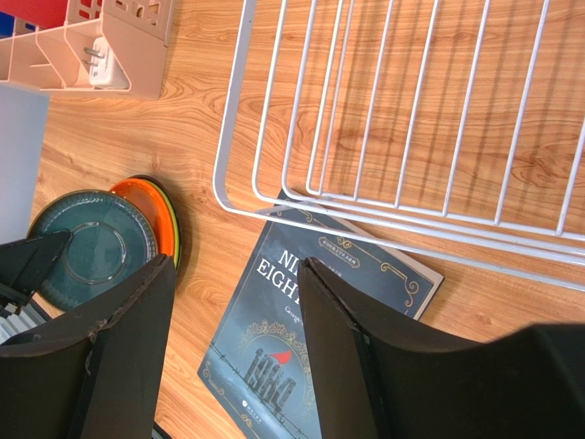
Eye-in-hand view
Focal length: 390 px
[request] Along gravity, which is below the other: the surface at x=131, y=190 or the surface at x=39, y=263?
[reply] the surface at x=131, y=190
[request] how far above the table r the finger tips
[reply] around 7.4 in
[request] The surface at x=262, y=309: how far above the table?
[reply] around 0.7 in
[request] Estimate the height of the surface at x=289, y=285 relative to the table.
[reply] around 0.7 in
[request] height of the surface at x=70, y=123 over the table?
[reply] around 0.0 in
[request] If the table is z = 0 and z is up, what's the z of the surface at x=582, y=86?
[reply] around 0.0 in
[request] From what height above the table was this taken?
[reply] around 11.9 in
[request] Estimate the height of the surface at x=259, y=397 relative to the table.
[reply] around 0.8 in
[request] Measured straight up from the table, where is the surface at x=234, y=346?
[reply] around 0.7 in
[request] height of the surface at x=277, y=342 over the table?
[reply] around 0.7 in
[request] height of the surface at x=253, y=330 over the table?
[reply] around 0.7 in
